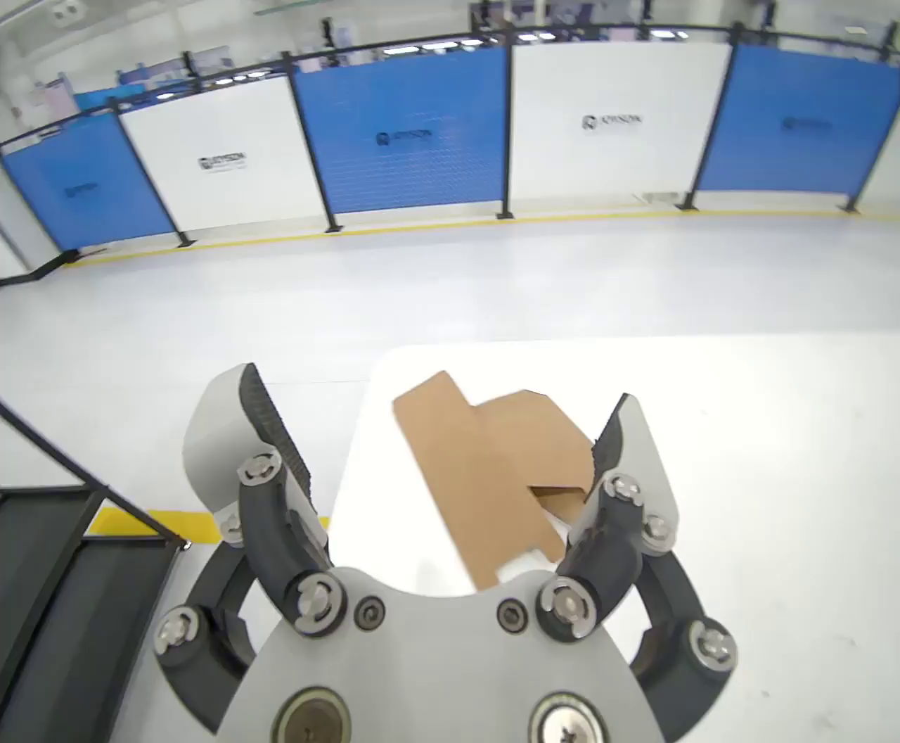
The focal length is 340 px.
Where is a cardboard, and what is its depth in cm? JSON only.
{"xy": [492, 514], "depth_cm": 30.5}
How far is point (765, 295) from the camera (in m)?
1.629
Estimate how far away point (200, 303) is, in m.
1.990
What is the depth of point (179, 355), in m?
1.616
